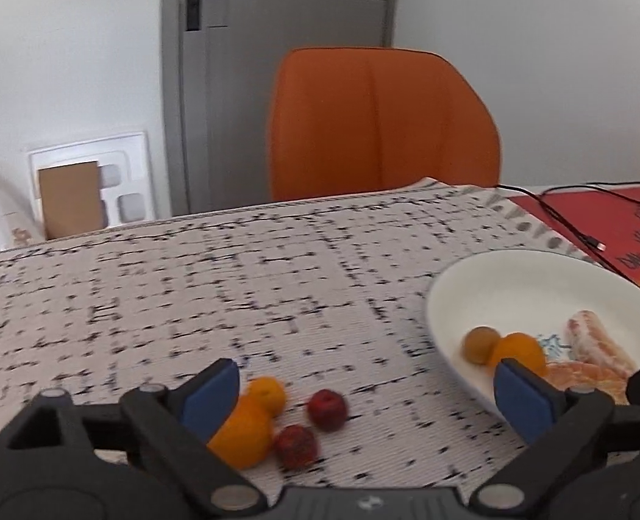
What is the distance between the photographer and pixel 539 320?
328 mm

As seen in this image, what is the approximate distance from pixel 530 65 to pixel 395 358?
1056 mm

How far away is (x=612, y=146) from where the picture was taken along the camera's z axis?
33.16 inches

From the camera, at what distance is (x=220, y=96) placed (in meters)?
1.551

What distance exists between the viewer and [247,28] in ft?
4.787

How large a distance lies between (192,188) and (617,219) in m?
1.471

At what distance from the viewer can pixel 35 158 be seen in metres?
1.386

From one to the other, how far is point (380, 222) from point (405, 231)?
0.032 metres

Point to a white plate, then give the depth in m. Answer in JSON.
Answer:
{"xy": [533, 277], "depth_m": 0.349}

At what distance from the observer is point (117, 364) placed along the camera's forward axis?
286 millimetres

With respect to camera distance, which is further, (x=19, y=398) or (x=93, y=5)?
(x=93, y=5)

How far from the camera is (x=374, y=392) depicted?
0.276 metres

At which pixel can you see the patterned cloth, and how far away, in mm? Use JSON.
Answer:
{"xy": [190, 289], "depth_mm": 363}

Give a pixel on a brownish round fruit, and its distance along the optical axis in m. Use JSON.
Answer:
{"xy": [481, 344], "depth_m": 0.279}

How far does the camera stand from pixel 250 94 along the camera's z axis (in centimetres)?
158.5

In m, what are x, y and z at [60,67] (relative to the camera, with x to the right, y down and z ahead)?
(-0.924, -0.656, 1.294)

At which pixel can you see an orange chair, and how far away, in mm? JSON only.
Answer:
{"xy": [380, 125], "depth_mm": 818}

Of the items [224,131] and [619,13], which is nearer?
[619,13]

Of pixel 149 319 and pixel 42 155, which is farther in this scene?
pixel 42 155

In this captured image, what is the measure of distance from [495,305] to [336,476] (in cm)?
18.7

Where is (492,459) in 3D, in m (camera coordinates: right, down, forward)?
(0.096, 0.115, 0.228)
